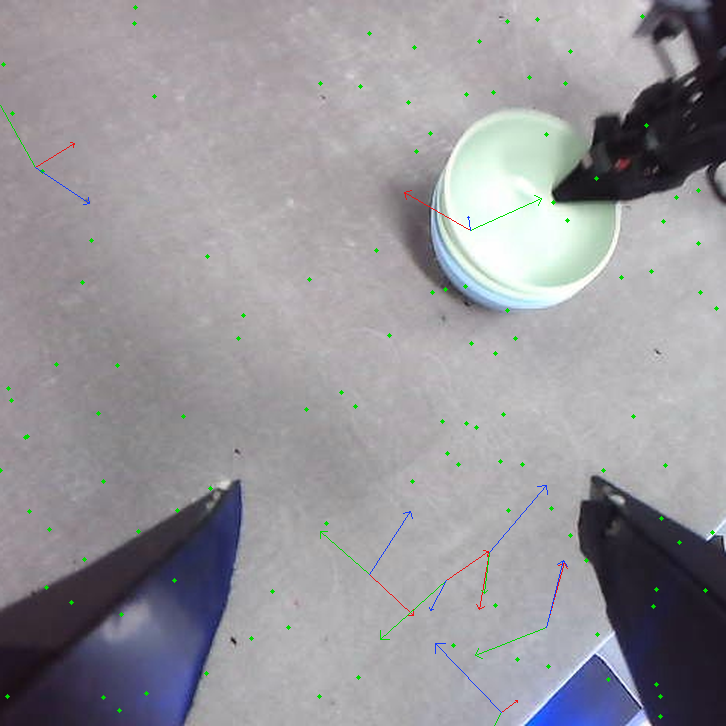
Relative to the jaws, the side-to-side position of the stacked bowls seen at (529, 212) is nine centimetres right.
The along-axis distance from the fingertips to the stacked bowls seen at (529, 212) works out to forty-four centimetres.
